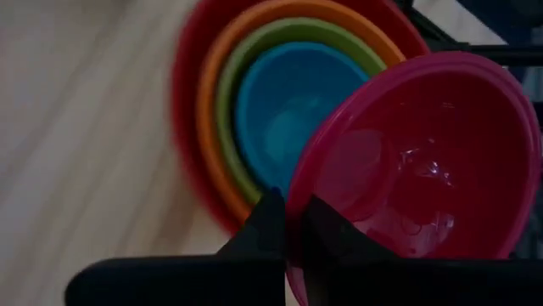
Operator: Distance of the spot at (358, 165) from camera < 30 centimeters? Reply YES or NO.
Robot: YES
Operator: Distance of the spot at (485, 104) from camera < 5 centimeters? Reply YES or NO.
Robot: NO
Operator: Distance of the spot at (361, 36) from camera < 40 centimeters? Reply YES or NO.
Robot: YES
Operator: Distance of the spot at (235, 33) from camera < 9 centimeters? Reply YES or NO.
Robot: NO
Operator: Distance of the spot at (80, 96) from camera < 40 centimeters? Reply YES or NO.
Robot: YES
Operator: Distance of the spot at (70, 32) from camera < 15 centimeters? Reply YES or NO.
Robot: NO
